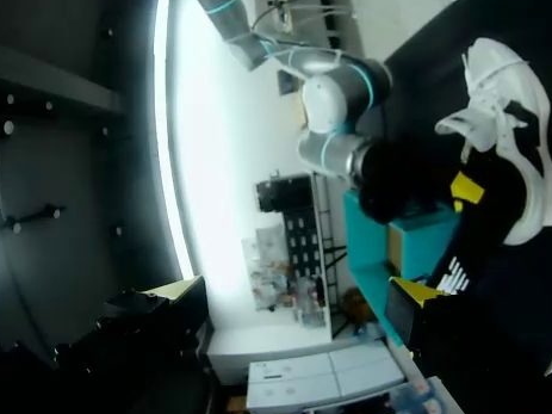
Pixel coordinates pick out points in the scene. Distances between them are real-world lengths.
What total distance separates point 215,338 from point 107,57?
4432mm

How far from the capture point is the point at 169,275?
3.25 meters

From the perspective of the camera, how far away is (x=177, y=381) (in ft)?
9.22

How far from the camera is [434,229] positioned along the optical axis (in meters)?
0.38

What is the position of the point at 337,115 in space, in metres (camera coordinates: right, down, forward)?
(0.099, -0.149, 0.380)

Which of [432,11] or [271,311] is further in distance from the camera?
[271,311]

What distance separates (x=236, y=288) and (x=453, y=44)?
3751 millimetres

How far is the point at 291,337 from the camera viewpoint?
10.984ft

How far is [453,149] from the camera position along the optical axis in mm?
396

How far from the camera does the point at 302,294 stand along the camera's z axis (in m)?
3.36

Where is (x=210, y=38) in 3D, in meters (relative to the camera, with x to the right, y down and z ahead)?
(-0.983, -2.319, 2.875)

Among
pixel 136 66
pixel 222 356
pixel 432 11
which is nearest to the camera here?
pixel 432 11

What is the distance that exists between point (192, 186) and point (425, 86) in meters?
3.22

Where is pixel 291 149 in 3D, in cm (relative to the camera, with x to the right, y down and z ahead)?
(19.3, -72.6, 314.0)

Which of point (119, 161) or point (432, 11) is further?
point (119, 161)

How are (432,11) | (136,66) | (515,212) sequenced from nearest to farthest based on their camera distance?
(515,212) → (432,11) → (136,66)

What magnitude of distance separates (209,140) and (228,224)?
116.1 cm

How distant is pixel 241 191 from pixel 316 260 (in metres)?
1.31

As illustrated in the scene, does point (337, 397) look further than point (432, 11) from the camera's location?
Yes

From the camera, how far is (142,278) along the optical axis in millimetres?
3154

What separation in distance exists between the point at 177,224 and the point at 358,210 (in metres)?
2.69

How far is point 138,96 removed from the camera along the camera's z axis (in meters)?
2.74

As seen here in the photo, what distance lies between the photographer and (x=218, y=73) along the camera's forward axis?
9.777 ft
